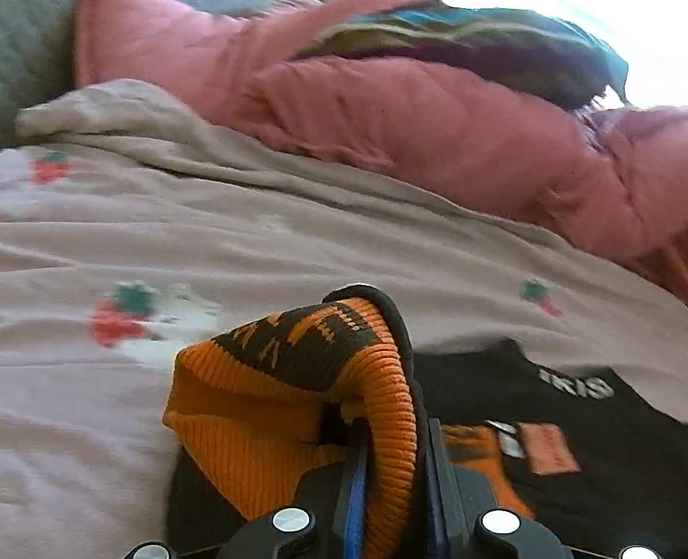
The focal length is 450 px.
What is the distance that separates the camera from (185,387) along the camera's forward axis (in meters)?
0.14

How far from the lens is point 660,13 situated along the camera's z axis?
79.87 inches

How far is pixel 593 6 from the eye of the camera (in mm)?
2138

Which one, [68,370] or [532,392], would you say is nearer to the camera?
[68,370]

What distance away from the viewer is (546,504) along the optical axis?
24.3 cm

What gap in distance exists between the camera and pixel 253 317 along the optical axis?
1.126 feet

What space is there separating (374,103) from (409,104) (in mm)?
45

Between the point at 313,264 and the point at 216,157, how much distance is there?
21.9 centimetres

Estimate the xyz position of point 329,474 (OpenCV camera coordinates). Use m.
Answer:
(-0.004, 0.042, 0.091)

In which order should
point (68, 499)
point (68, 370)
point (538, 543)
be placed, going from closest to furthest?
point (538, 543), point (68, 499), point (68, 370)

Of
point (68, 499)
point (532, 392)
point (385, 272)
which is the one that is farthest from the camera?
point (385, 272)

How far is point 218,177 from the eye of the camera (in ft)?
1.67

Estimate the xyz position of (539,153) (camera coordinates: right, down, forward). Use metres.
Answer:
(0.258, -0.176, 0.556)

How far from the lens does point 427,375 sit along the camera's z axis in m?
0.33

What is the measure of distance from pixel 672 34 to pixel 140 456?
337.7 cm

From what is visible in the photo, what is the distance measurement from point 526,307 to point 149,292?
14.60 inches

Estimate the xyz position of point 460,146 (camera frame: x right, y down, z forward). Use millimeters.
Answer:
(146, -174, 553)

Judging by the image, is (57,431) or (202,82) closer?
(57,431)

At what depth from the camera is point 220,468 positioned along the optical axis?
0.415 feet

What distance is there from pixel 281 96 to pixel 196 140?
11.7 centimetres

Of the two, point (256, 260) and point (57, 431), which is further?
point (256, 260)

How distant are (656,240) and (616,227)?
0.08 m

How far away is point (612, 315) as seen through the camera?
0.53 meters
